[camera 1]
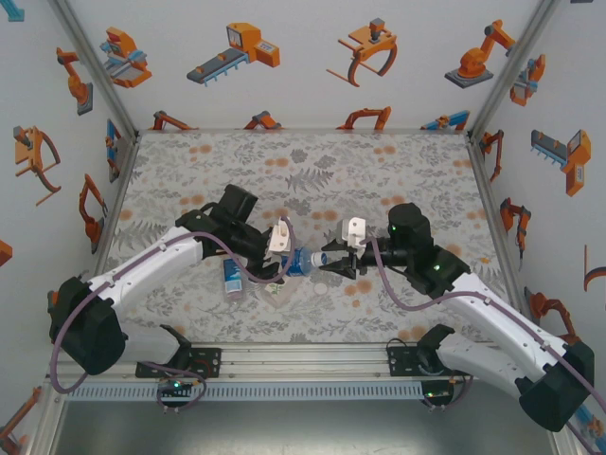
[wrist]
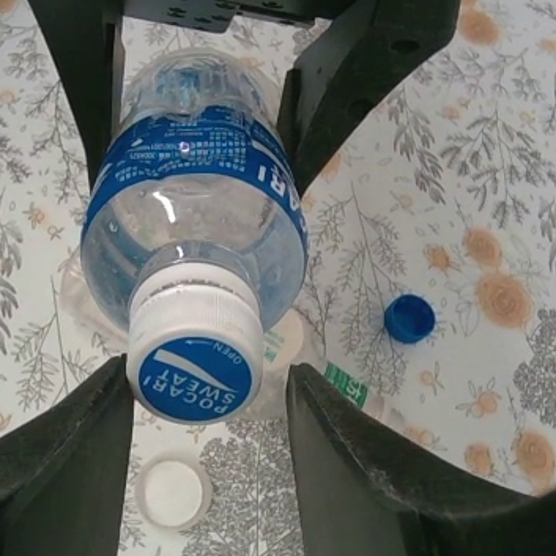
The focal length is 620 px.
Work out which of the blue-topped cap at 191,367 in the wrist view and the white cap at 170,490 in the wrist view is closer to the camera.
The blue-topped cap is closer to the camera.
